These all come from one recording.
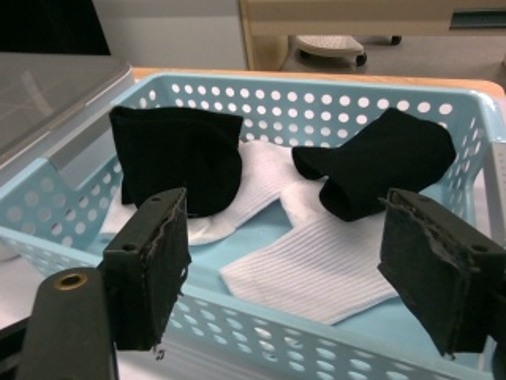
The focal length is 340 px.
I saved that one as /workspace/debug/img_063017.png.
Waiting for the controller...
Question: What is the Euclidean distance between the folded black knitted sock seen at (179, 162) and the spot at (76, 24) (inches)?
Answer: 61.2in

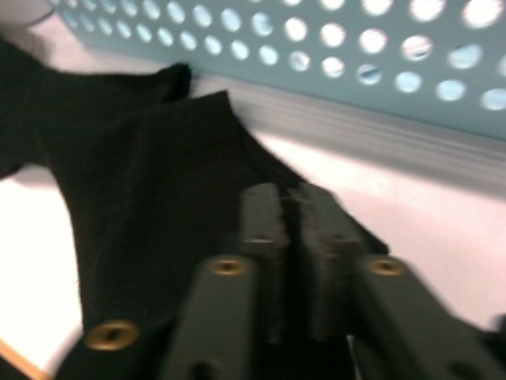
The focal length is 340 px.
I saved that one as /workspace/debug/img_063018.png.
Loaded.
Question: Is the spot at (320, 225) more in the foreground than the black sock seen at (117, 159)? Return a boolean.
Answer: true

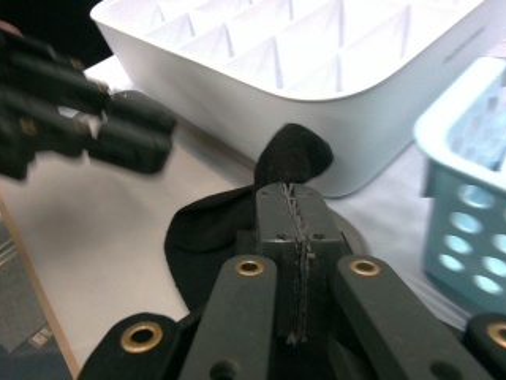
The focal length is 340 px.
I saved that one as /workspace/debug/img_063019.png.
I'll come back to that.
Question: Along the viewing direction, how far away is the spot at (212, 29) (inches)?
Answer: 11.4in

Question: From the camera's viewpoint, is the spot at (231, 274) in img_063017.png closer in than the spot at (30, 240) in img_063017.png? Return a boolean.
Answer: false

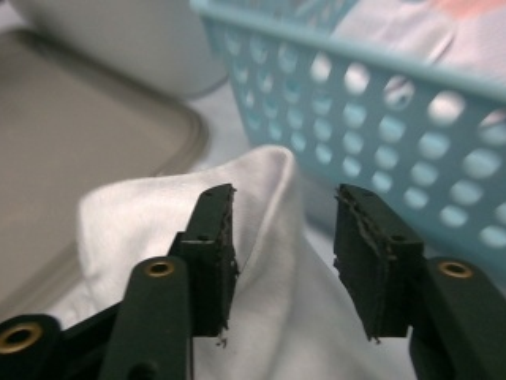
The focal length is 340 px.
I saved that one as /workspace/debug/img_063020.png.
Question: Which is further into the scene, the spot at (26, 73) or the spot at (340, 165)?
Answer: the spot at (26, 73)

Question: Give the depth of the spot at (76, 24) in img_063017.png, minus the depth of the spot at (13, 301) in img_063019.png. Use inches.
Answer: 49.1in

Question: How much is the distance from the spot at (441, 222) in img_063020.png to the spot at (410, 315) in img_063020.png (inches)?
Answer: 3.0in

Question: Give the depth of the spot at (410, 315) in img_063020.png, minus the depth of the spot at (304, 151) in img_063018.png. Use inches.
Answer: -3.1in

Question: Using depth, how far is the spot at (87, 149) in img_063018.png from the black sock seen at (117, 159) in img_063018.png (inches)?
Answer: 0.6in

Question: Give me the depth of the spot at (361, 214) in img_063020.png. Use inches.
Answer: 3.4in

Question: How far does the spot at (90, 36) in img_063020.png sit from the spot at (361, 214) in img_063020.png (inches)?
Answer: 10.1in

